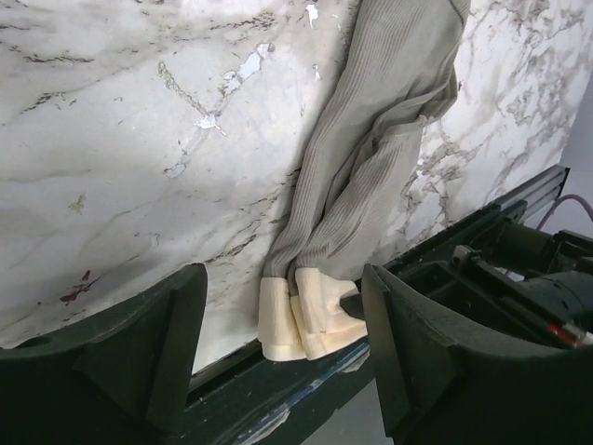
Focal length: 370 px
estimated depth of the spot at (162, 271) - 161 millimetres.
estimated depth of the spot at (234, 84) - 153 millimetres.
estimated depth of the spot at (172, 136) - 142 millimetres.
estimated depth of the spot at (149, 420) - 92 millimetres.
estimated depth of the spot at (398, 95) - 216 millimetres.
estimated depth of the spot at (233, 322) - 204 millimetres.
